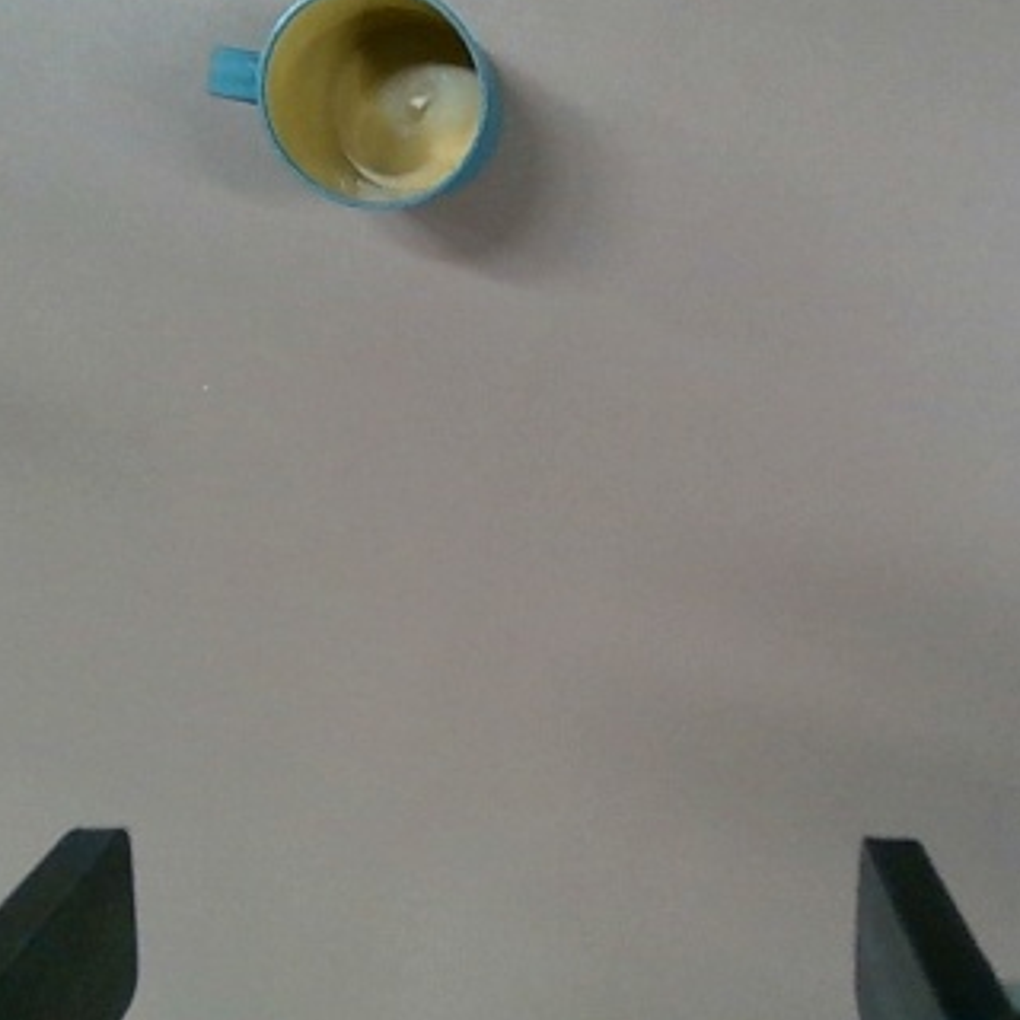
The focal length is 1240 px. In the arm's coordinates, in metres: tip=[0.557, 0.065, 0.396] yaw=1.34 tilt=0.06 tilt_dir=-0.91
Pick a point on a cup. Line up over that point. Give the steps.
Cup: at (371, 78)
Going straight down, the gripper lands at: (586, 408)
Offset right in the image ≈ -0.091 m
Offset up in the image ≈ 0.145 m
Image right, in the arm's axes = (cos(yaw), sin(yaw)) = (cos(1.34), sin(1.34)) = (0.229, 0.973)
Image up, in the arm's axes = (-sin(yaw), cos(yaw)) = (-0.973, 0.229)
Move = offset right × image right + offset up × image up = -0.091 × (0.229, 0.973) + 0.145 × (-0.973, 0.229) = (-0.162, -0.055) m
New position = tip + move = (0.557, 0.065) + (-0.162, -0.055) = (0.395, 0.010) m
Distance to move = √((-0.162)² + (-0.055)²) = 0.171 m
Lined up before the move (within 0.02 m)? 0.171 ≥ 0.02, so no
